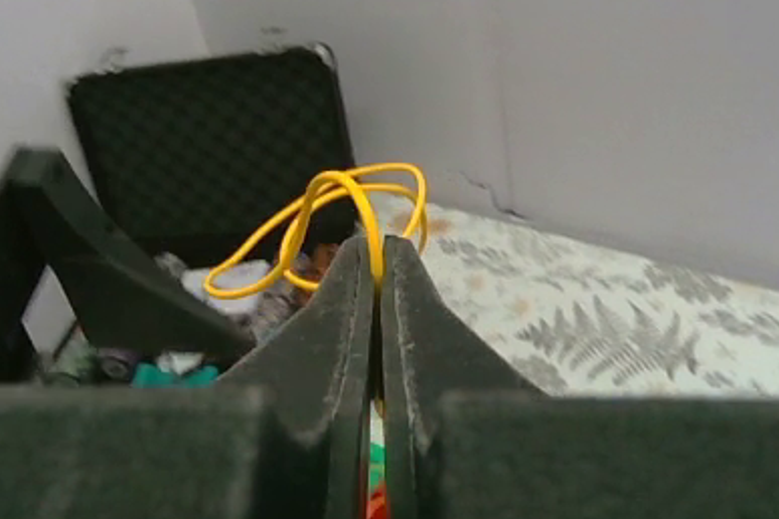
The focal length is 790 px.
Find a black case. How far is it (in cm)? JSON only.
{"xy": [200, 145], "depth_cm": 83.8}
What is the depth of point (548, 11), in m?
0.706
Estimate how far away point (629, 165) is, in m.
0.749
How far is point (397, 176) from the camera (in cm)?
93.9
